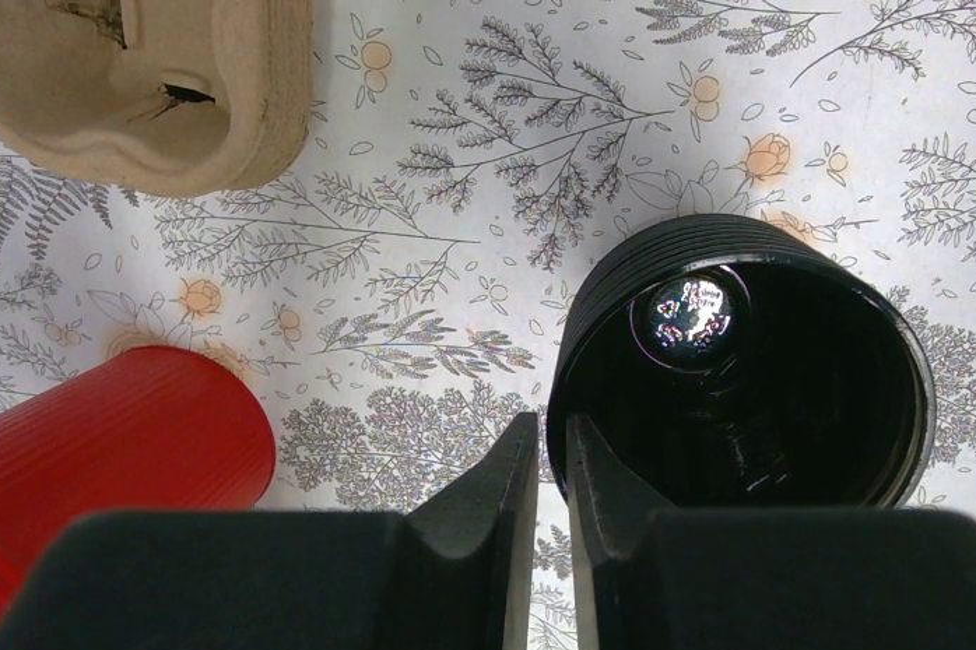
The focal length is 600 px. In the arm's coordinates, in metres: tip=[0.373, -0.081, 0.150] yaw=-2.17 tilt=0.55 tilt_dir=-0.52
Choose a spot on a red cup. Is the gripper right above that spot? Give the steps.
Red cup: pixel (147, 434)
Where the gripper would land: (573, 286)
Error right in the picture ~ -0.179 m
Error up in the picture ~ -0.052 m
Picture right, in the arm's axes = (cos(yaw), sin(yaw)) = (cos(-2.17), sin(-2.17)) = (-0.564, -0.826)
Picture up, in the arm's axes = (-sin(yaw), cos(yaw)) = (0.826, -0.564)
Move = error right * picture right + error up * picture up = -0.179 * (-0.564, -0.826) + (-0.052) * (0.826, -0.564) = (0.058, 0.177) m
Goal = tip + move = (0.373, -0.081) + (0.058, 0.177) = (0.431, 0.096) m
Distance to move = sqrt(0.058**2 + 0.177**2) = 0.186 m
Lined up (within 0.02 m)? 0.186 >= 0.02, so no
